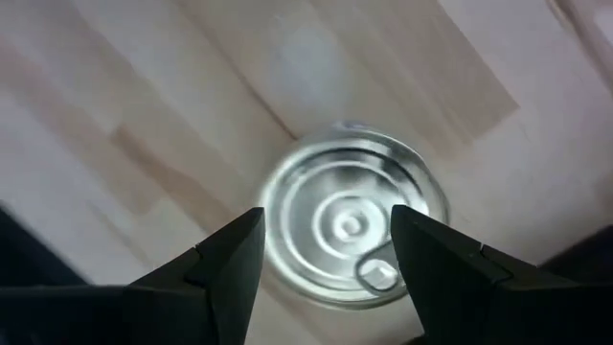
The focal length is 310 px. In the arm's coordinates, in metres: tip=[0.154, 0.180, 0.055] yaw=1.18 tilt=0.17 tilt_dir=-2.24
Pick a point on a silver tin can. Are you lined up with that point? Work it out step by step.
Silver tin can: at (350, 172)
Going straight down, the gripper lands at: (342, 171)
Offset right in the picture ≈ 0.004 m
Offset up in the picture ≈ 0.000 m
Picture right, in the arm's axes = (cos(yaw), sin(yaw)) = (cos(1.18), sin(1.18)) = (0.381, 0.925)
Picture up, in the arm's axes = (-sin(yaw), cos(yaw)) = (-0.925, 0.381)
Move = offset right × picture right + offset up × picture up = 0.004 × (0.381, 0.925) + 0.000 × (-0.925, 0.381) = (0.002, 0.004) m
Goal = tip + move = (0.154, 0.180) + (0.002, 0.004) = (0.156, 0.184) m
Length of the move = √(0.002² + 0.004²) = 0.004 m
Lined up (within 0.02 m)? 0.004 < 0.02, so yes
